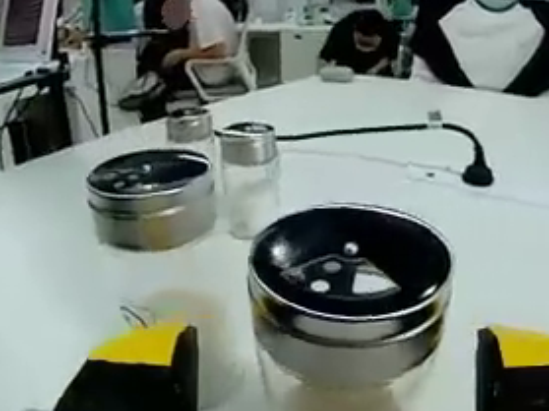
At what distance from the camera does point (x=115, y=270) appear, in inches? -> 6.2 inches.
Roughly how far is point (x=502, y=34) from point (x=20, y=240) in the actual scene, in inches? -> 47.4 inches.
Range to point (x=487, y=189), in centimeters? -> 39.5 centimeters.
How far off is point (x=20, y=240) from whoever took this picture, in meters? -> 0.339 meters.
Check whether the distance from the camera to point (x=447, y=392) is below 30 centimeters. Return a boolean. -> True
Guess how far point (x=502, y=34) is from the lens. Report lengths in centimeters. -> 97.4 centimeters.
